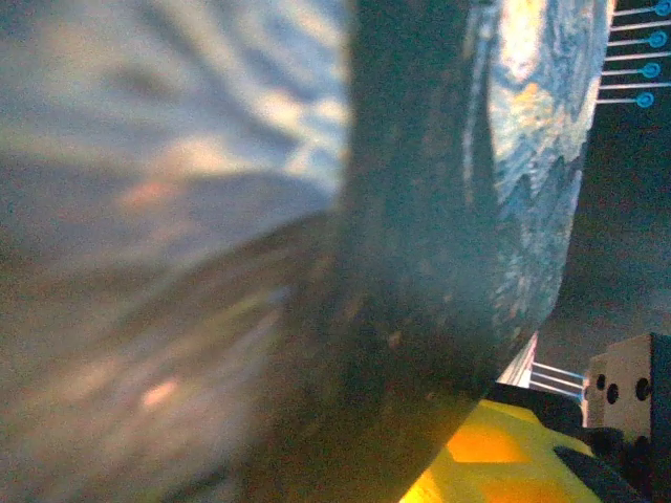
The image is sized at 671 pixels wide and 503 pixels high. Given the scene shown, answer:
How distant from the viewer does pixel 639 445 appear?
111 millimetres

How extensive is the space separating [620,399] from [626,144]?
1.903 ft

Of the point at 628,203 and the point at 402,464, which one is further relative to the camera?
the point at 628,203

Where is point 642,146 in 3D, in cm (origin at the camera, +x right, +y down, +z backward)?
(42.3, -14.4, -55.6)

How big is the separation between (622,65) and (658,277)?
30.0 centimetres

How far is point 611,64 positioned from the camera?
0.557 m

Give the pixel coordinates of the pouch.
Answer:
(441,210)

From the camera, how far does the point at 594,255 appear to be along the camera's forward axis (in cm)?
61.7

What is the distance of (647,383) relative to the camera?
0.117 metres

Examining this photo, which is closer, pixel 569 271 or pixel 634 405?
pixel 634 405

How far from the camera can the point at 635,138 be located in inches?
21.97

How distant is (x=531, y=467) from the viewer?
0.058 m

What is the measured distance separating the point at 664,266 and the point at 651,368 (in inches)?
23.23

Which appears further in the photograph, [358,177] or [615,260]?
[615,260]

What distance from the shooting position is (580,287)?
0.638 metres

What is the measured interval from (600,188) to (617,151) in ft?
0.179

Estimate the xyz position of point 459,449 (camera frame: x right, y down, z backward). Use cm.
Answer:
(2.1, 3.4, -7.0)

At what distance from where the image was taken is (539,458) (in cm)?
5.9
